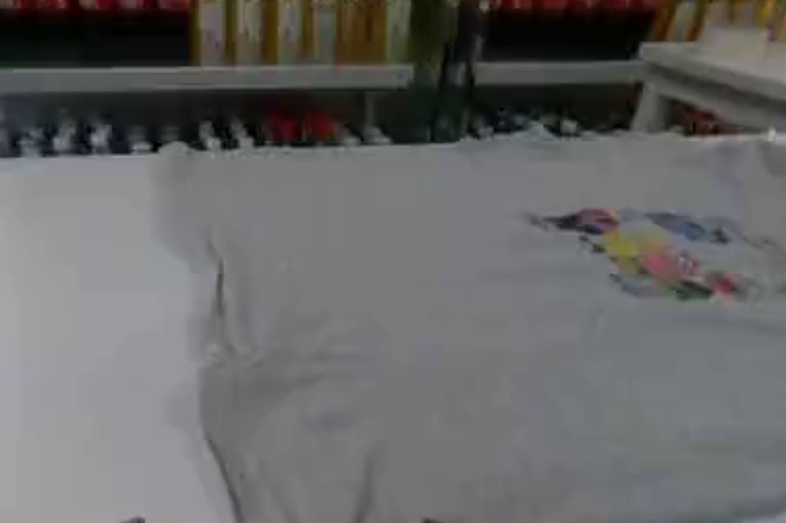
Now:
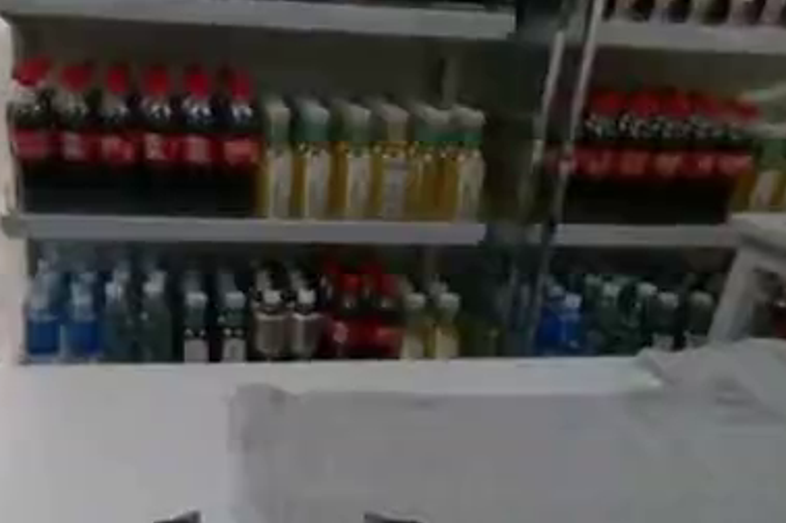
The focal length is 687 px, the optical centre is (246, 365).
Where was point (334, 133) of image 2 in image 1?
out of view
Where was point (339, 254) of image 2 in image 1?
[276, 104]
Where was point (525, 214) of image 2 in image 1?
[449, 54]
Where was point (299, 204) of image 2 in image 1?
[233, 50]
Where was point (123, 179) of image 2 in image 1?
[59, 28]
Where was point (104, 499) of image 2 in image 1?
[29, 233]
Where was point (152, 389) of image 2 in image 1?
[73, 172]
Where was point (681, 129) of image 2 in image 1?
out of view
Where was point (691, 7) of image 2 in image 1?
out of view
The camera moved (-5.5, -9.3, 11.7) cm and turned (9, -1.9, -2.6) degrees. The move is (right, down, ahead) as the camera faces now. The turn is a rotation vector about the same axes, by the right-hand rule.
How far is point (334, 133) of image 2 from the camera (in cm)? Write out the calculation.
Same point in image 1: out of view, so can't triangulate
Depth ~ 123.5 cm
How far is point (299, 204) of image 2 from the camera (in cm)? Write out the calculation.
Same point in image 1: (233, 50)
Lens distortion: small
With the camera's turn undone = (233, 50) rotated by (-9, 1.9, 2.6) degrees = (267, 173)
Disparity in x = 267 - 299 = -32 px
Pixels from centre = 267 - 246 = 21 px
Depth = (focal length * move right - pixels from centre * move ahead) / disparity = (687 * (-5.5) - 21 * 11.7) / (-32) = (-3778.5 - 245.7) / (-32) = -4024.2 / (-32) = 125.8 cm
